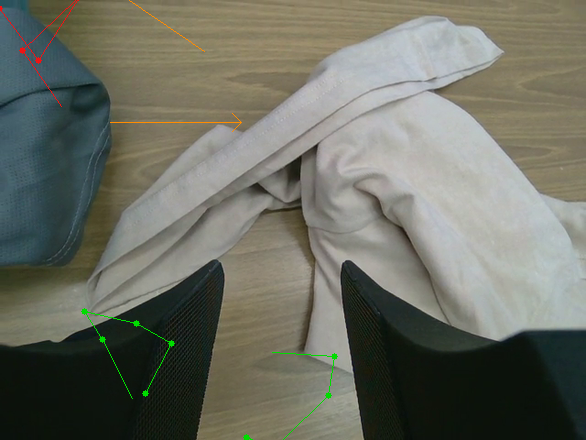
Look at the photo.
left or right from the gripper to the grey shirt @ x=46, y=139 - left
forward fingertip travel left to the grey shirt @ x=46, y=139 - 2 inches
